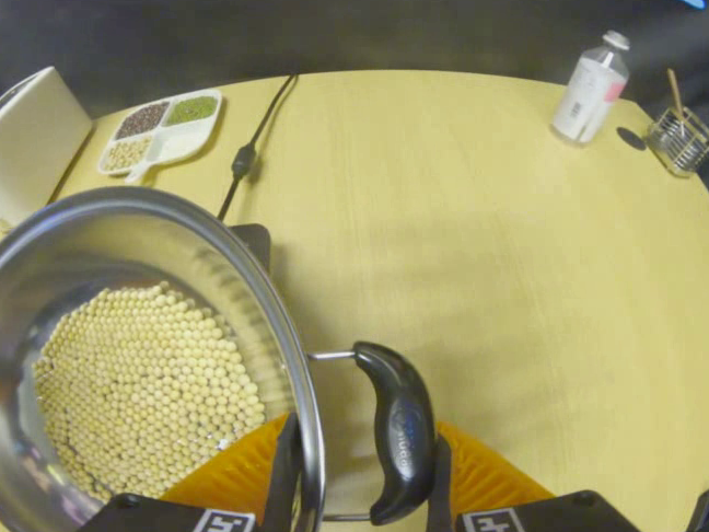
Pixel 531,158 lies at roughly 31.5 cm from the camera.
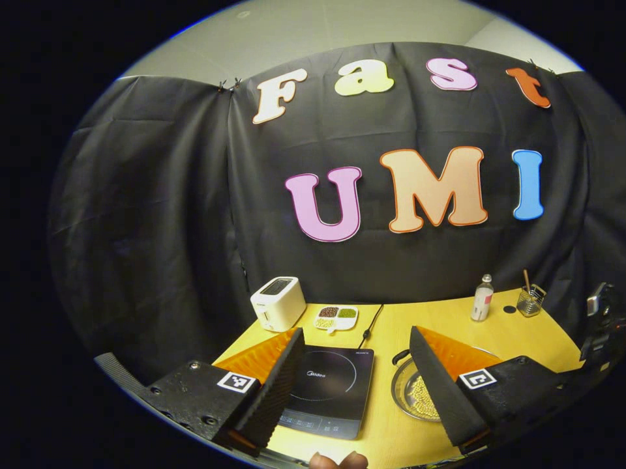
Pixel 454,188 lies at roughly 55.0 cm from the camera.
